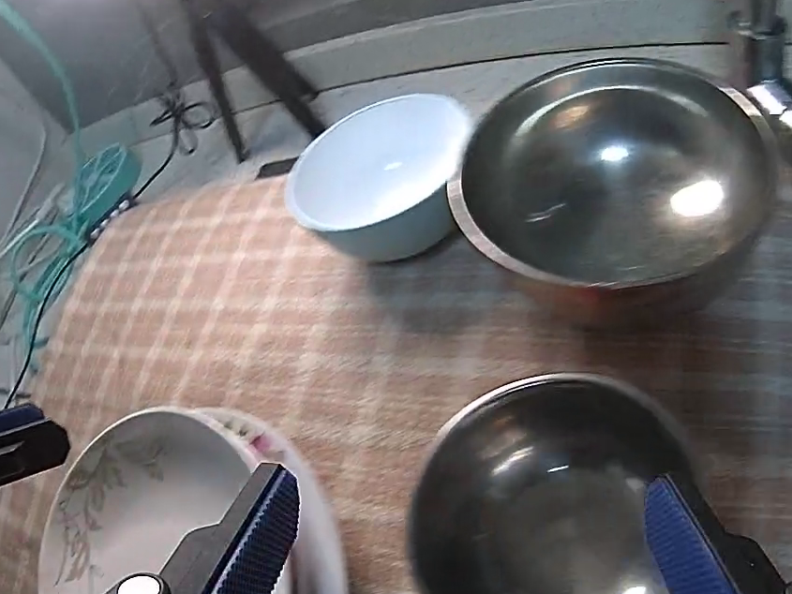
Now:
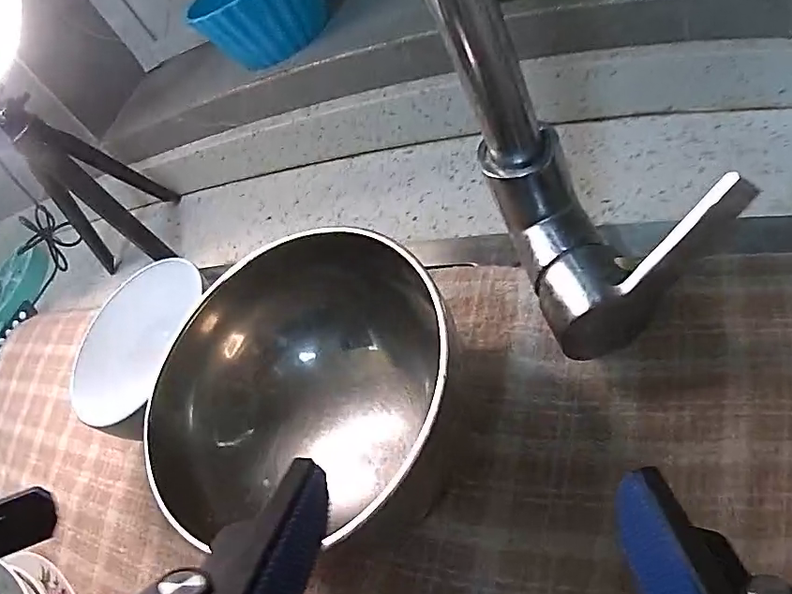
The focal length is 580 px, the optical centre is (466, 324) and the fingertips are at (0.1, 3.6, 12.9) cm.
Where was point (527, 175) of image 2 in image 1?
[767, 42]
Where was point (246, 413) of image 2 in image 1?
[550, 194]
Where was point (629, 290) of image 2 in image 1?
out of view
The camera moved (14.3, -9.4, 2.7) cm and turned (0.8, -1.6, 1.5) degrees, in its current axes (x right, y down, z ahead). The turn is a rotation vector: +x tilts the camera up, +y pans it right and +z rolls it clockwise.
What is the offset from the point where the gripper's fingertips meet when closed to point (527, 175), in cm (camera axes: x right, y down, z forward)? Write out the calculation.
Same point in image 1: (767, 42)
Lens distortion: too large to triangulate
Depth by eye ~ 22.5 cm
Right of the camera = (x - centre x) * depth / focal length = (527 - 466) * 22.5 / 580 = 2.4 cm
Down from the camera = (y - centre y) * depth / focal length = (175 - 324) * 22.5 / 580 = -5.8 cm
From the fingertips = (right, down, depth) - fingertips = (2.4, -5.8, 22.5) - (0.1, 3.6, 12.9) = (2.3, -9.4, 9.6) cm
Is that point where the fingertips would close? no
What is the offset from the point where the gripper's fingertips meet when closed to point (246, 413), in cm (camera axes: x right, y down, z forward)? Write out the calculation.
Same point in image 1: (550, 194)
Lens distortion: small
Corrected for the turn = (550, 194) rotated by (-0.8, 1.6, -1.5) degrees = (563, 200)
Disparity in x = 563 - 246 = 317 px
Pixels from centre = 563 - 466 = 97 px
Depth = (focal length * move right - pixels from centre * move ahead) / disparity = (580 * 14.3 - 97 * 2.7) / 317 = (8294 - 261.9) / 317 = 8032.1 / 317 = 25.3 cm
Right of the camera ~ -10.2 cm
Down from the camera ~ 4.1 cm
From the fingertips = (right, down, depth) - fingertips = (-10.2, 4.1, 25.3) - (0.1, 3.6, 12.9) = (-10.3, 0.5, 12.4) cm
Is that point where the fingertips would close? no
